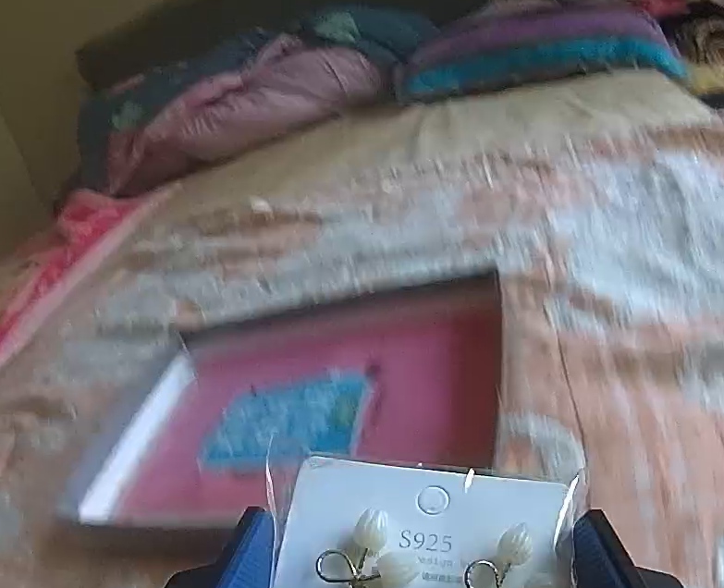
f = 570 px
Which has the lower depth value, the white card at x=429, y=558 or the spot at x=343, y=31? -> the white card at x=429, y=558
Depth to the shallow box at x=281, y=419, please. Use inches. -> about 15.5 in
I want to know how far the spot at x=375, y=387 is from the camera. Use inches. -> about 15.5 in
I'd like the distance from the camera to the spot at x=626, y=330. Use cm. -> about 35.4 cm
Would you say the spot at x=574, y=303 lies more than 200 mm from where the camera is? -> yes
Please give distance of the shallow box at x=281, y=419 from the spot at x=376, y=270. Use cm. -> about 21.5 cm
